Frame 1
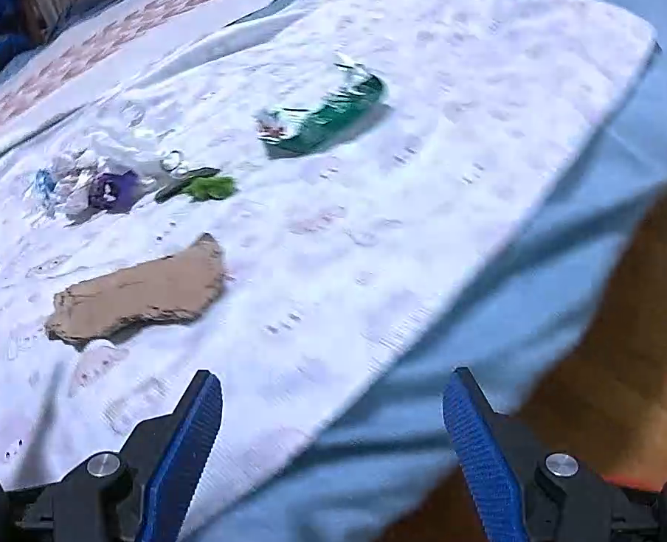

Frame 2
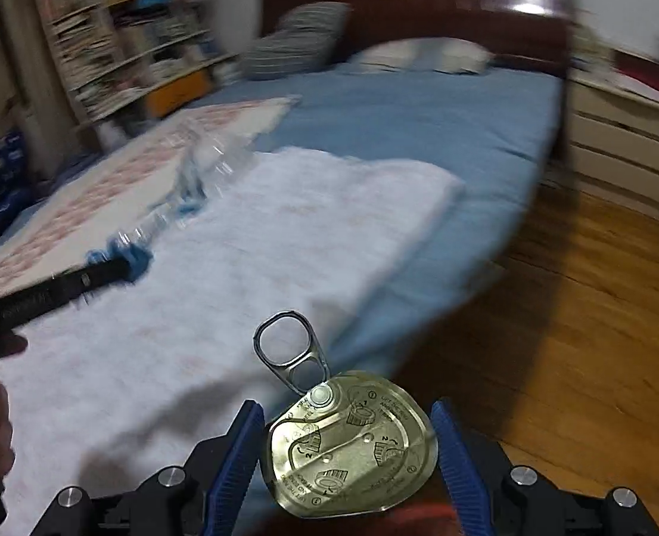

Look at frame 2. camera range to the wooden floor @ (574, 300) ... 89.5 centimetres
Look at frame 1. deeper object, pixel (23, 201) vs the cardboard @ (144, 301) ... pixel (23, 201)
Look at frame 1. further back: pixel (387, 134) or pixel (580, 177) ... pixel (387, 134)
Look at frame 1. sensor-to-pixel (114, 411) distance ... 18.2 centimetres
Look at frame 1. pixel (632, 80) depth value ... 30.6 centimetres
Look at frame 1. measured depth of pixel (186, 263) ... 25.4 centimetres
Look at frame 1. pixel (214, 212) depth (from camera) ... 30.0 centimetres
